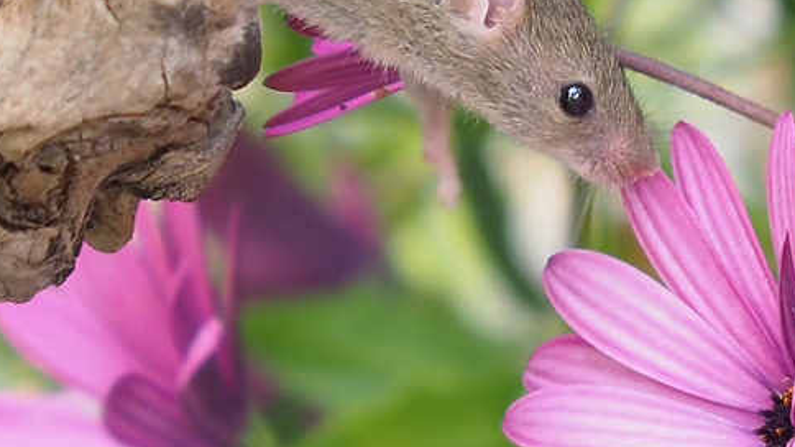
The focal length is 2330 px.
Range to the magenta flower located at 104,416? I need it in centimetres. 26.4 centimetres
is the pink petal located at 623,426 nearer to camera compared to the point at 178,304 Yes
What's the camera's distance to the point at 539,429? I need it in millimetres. 214 millimetres
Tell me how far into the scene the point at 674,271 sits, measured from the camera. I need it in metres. 0.214 metres
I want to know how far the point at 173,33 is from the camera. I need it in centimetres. 19.2 centimetres
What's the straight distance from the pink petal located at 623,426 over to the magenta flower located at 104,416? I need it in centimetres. 7.5 centimetres
